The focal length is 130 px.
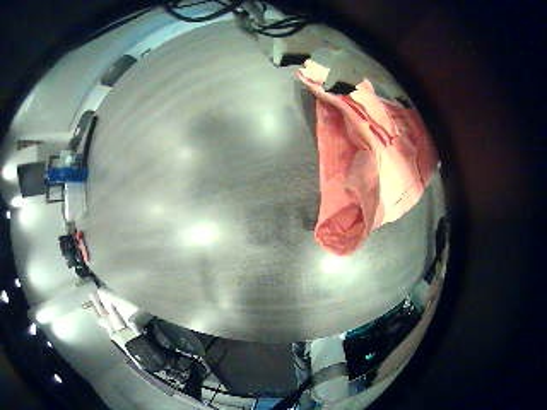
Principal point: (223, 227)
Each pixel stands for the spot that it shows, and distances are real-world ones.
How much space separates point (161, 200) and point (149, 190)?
0.141ft

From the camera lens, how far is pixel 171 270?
0.249 meters

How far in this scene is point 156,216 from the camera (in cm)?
23.9

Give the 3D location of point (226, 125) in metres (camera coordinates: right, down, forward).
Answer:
(0.006, -0.157, 0.164)

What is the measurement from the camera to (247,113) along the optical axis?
0.149m

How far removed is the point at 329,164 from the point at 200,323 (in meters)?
0.371

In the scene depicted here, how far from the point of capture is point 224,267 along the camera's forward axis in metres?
0.203

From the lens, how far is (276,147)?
0.147m

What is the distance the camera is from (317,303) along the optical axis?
0.158 m

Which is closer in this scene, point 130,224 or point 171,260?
point 171,260

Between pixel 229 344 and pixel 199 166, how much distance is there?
6.355 ft

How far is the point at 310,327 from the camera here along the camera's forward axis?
0.166 meters

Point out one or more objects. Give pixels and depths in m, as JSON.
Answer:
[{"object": "grey table", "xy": [205, 188], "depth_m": 0.192}]

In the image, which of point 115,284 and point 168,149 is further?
point 115,284

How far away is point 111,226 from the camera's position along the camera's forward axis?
0.324m

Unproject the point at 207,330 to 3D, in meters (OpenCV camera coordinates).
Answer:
(-0.035, 0.244, 0.249)

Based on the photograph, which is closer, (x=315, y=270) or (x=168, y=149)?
(x=315, y=270)

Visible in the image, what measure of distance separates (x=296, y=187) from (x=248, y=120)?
0.120 m
